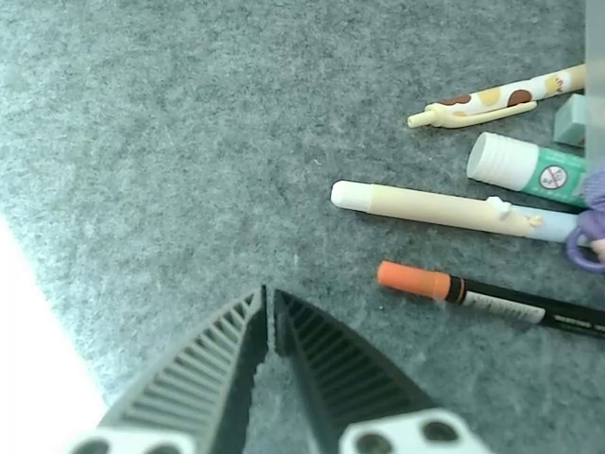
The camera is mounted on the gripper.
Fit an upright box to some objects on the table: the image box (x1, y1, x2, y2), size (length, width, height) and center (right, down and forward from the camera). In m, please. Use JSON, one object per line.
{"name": "green glue stick", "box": [467, 132, 586, 207], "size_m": [0.047, 0.016, 0.019], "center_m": [0.092, -0.021, 0.177]}

